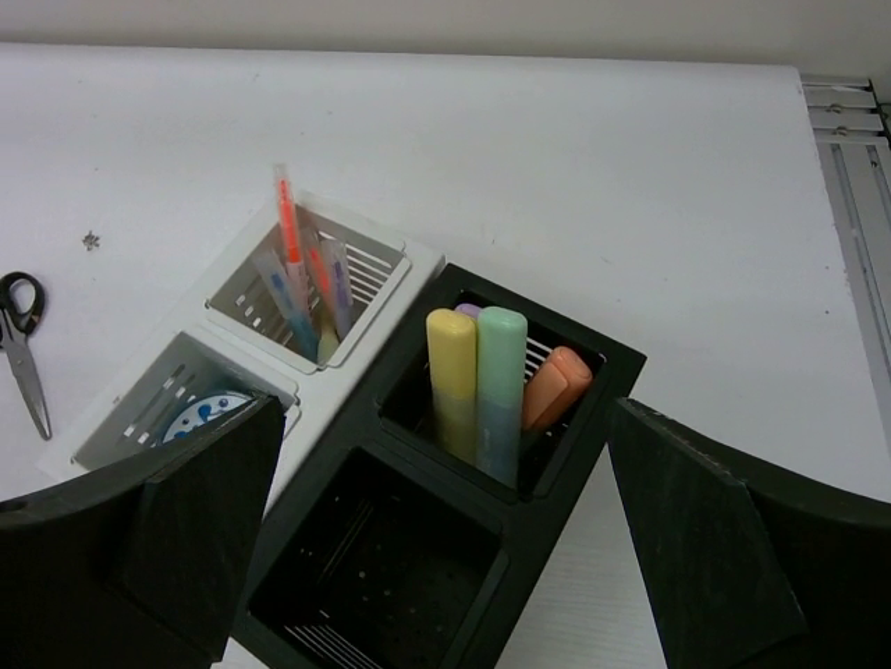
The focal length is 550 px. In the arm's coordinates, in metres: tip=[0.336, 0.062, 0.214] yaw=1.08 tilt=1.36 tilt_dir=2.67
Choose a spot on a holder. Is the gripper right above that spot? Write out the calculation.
Holder: at (390, 586)
Where the gripper would land: (457, 485)
Offset right in the image ≈ -0.043 m
Offset up in the image ≈ -0.031 m
Image right, in the arm's axes = (cos(yaw), sin(yaw)) = (cos(1.08), sin(1.08)) = (0.471, 0.882)
Image up, in the arm's axes = (-sin(yaw), cos(yaw)) = (-0.882, 0.471)
Move = offset right × image right + offset up × image up = -0.043 × (0.471, 0.882) + (-0.031) × (-0.882, 0.471) = (0.007, -0.053) m
Goal = tip + move = (0.336, 0.062) + (0.007, -0.053) = (0.343, 0.009) m
Length of the move = √(0.007² + (-0.053)²) = 0.053 m
Lined up (within 0.02 m)? 0.053 ≥ 0.02, so no
